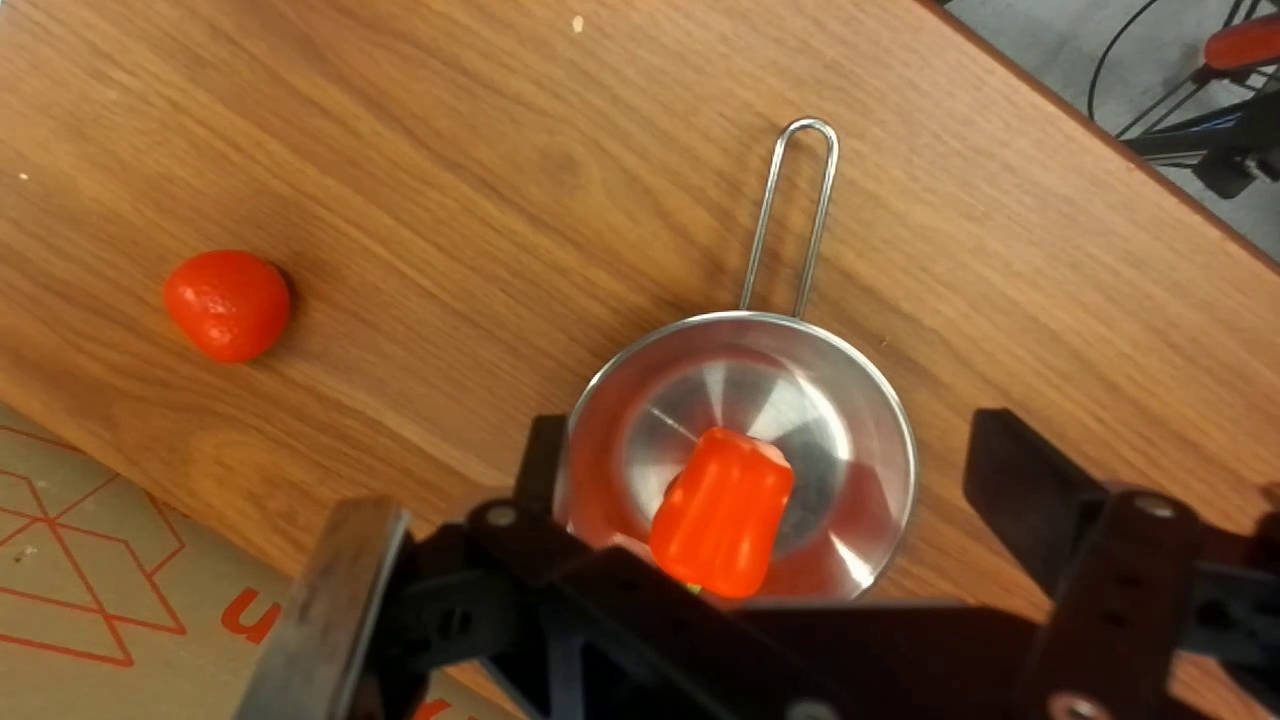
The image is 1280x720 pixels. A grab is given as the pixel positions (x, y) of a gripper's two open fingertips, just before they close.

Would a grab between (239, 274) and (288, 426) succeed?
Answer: No

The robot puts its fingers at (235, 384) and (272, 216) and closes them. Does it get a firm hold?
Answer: Yes

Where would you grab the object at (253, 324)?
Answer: [[219, 221], [278, 376]]

